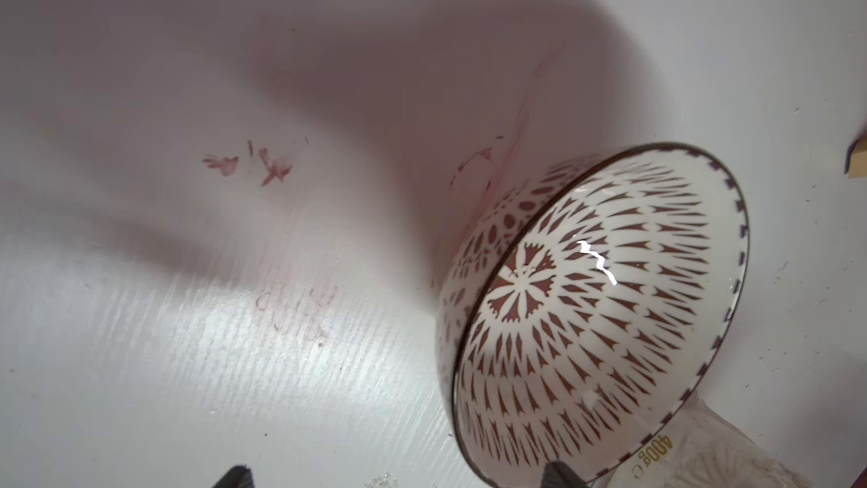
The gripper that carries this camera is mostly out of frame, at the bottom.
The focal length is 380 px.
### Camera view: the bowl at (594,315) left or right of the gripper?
right

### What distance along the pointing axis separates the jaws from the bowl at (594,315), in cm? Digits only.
7.8

